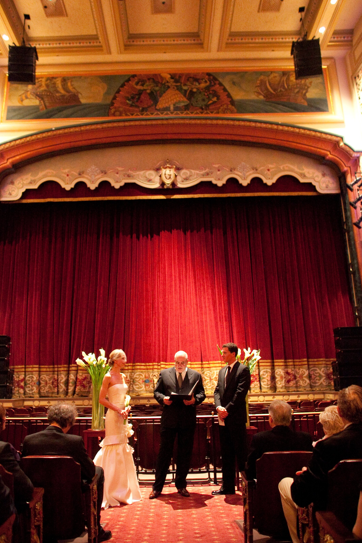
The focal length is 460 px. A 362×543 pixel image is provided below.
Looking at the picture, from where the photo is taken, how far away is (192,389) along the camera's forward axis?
508 centimetres

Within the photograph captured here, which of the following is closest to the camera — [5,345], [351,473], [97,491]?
[351,473]

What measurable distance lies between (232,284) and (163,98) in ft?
14.5

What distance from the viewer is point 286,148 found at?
10194mm

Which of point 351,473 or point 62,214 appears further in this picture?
point 62,214

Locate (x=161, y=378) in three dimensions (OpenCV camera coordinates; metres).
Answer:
(-0.22, 1.22, 5.31)

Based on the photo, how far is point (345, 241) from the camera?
1040 centimetres

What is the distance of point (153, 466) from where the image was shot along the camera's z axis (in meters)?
6.33

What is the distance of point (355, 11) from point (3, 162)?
7.86 m

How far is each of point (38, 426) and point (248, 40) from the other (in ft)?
28.2

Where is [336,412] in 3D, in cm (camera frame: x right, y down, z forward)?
(101, 92, 307)

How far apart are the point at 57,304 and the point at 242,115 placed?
5.84m

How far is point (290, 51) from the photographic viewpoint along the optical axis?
33.1 feet

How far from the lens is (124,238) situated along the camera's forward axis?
1093 cm

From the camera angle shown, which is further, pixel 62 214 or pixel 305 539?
pixel 62 214

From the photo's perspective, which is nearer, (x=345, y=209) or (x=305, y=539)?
(x=305, y=539)

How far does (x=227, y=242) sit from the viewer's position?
10952 mm

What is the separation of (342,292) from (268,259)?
177cm

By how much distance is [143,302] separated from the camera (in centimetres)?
1060

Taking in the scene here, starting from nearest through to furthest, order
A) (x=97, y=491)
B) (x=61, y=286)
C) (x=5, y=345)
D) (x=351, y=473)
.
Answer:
(x=351, y=473)
(x=97, y=491)
(x=5, y=345)
(x=61, y=286)

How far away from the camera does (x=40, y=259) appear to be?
10716mm

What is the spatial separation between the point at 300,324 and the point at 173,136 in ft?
16.4

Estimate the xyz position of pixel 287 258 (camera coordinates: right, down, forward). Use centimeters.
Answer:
(248, -31, 1080)
